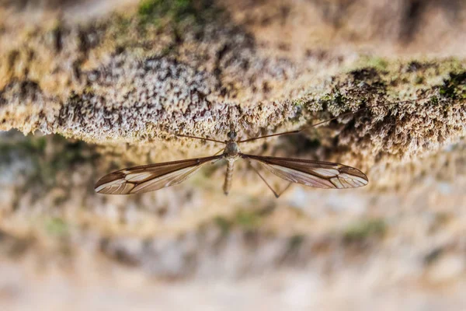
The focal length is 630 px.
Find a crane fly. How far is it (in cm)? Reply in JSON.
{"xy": [232, 155], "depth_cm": 11.5}
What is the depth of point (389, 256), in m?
0.165
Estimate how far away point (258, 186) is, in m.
0.130
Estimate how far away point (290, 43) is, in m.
0.085
